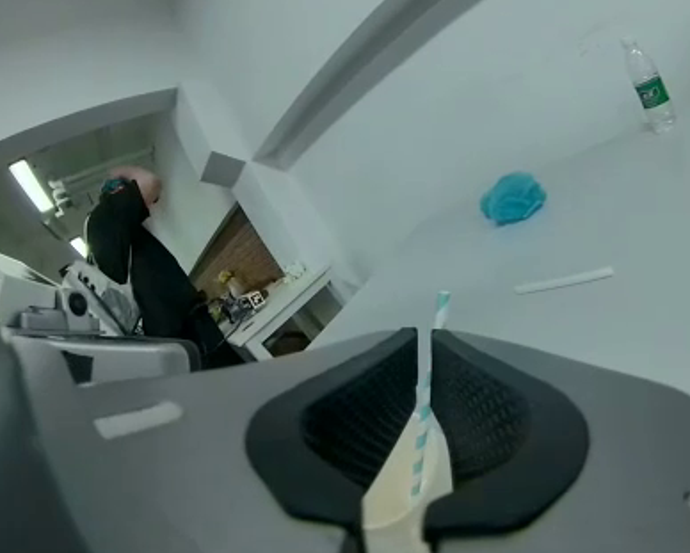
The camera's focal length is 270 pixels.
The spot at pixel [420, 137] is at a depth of 0.909 m.
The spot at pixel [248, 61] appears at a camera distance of 1.084 m.
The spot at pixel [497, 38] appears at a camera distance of 0.525 m.
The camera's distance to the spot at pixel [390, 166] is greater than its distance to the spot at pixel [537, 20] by 0.663 m.
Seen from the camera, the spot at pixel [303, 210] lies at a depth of 1.626 m.
